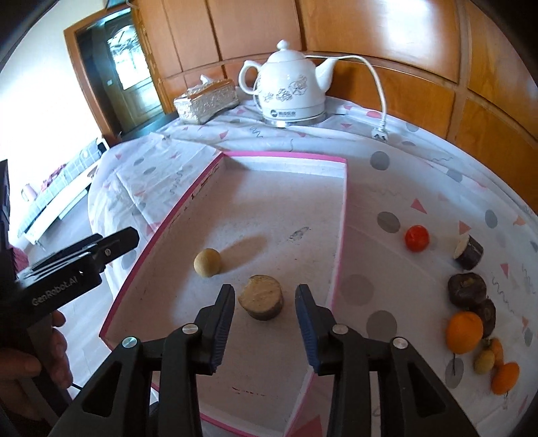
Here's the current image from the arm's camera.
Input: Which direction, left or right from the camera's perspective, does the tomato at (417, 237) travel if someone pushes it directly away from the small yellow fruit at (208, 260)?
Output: right
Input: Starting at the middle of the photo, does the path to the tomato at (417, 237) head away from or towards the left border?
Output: away from
